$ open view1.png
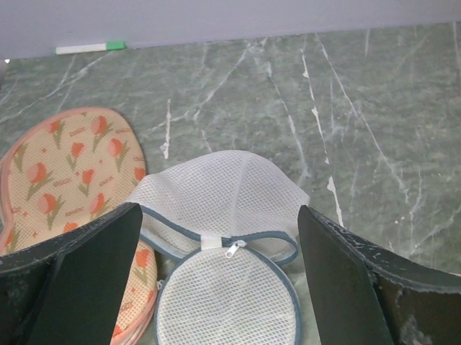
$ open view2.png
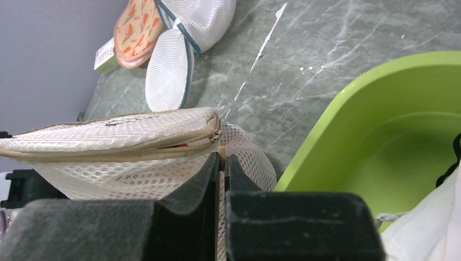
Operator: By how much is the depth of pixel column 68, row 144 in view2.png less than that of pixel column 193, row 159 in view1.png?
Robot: 10.7 inches
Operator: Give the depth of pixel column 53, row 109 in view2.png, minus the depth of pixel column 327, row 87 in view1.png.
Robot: 6.5 inches
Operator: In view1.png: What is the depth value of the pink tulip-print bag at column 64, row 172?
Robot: 16.4 inches
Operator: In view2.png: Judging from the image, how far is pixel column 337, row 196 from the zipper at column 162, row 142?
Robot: 4.6 inches
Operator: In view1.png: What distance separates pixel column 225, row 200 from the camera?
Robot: 14.7 inches
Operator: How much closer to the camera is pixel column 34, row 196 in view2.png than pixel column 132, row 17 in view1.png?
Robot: 3.4 inches
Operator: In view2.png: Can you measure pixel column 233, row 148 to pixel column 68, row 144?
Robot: 3.8 inches
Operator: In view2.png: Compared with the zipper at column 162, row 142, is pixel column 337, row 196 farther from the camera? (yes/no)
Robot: No
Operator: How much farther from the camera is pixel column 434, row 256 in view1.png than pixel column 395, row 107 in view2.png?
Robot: 7.8 inches
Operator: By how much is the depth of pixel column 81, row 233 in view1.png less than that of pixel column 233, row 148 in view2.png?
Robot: 2.4 inches
